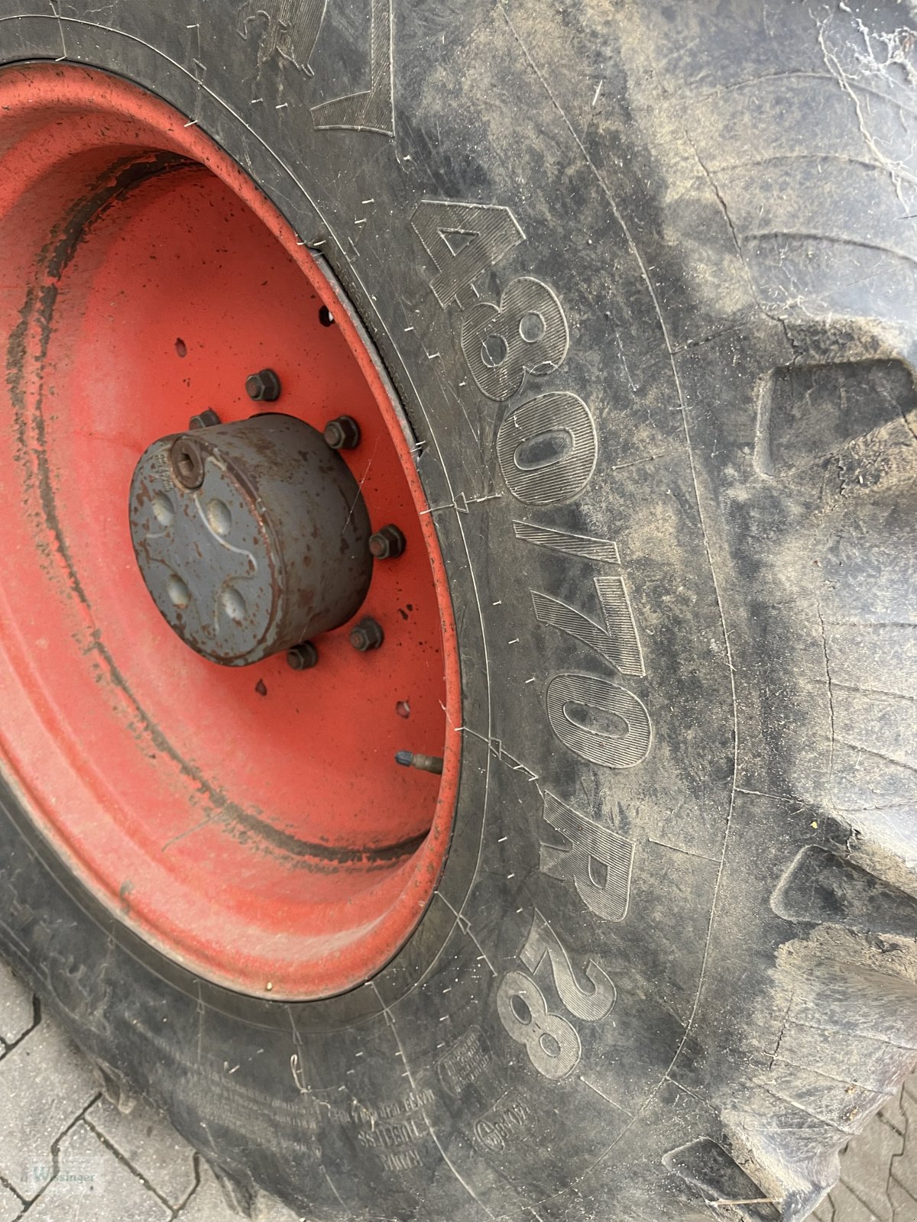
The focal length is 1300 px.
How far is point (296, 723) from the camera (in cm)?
126.3
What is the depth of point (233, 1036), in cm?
110.2
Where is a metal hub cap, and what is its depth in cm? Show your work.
Pixel: (250, 537)
Endpoints: (174, 437), (321, 632)
Apparent span = √((321 − 174)² + (632 − 437)²) = 244 px
True span ≈ 20.0 cm
Depth = focal length × true span ÷ apparent span = 1300 × 20.0 ÷ 244 = 106.6 cm
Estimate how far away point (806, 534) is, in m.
0.763
